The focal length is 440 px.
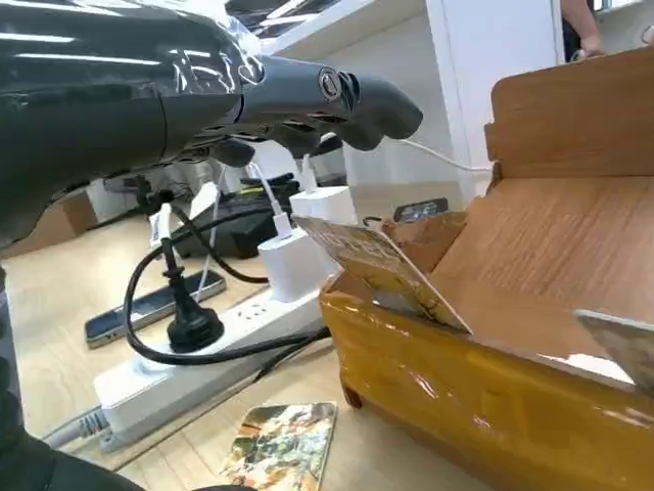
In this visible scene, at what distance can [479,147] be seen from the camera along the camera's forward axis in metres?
0.445

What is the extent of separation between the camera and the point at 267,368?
0.307 meters

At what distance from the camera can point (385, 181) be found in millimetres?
755

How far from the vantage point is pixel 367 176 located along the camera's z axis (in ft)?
2.575

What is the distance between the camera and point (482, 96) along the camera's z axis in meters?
0.443

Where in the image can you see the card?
(283, 446)

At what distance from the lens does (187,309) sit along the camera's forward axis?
306 millimetres

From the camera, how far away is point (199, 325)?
0.990 feet
